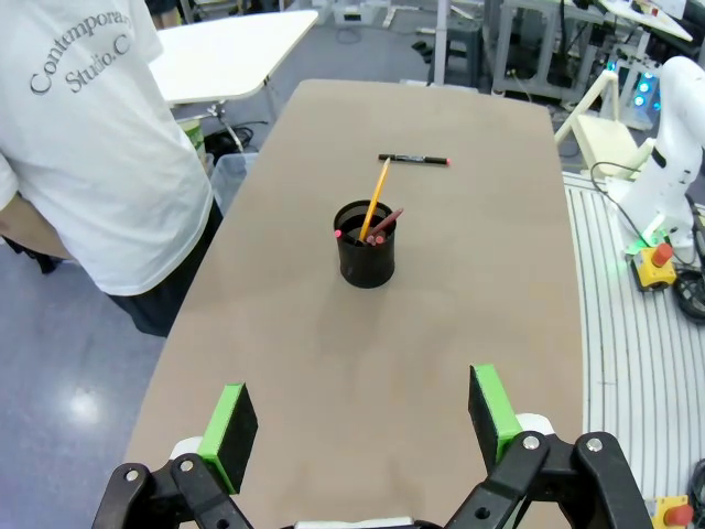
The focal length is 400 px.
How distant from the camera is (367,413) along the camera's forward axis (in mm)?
485

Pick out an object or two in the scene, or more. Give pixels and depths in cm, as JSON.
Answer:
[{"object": "holder", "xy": [365, 245], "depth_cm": 50.7}]

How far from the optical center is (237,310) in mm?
576

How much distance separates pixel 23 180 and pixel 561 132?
150.4 centimetres

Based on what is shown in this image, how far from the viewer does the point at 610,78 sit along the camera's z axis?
1006 mm

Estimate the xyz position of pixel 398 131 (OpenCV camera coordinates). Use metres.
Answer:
(0.088, -0.287, 0.776)

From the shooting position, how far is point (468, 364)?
0.511 metres

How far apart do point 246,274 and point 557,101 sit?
2.611 metres

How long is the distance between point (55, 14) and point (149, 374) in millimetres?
1479

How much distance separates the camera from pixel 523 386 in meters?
0.488

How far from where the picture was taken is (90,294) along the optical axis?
68.78 inches

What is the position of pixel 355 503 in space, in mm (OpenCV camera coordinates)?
(0, 274, 423)

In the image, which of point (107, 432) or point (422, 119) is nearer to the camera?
point (422, 119)

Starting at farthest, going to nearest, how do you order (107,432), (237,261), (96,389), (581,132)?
(96,389), (107,432), (581,132), (237,261)

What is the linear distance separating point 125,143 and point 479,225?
603 millimetres

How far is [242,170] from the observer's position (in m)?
2.032

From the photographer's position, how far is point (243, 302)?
22.96 inches

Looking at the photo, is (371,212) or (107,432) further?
(107,432)
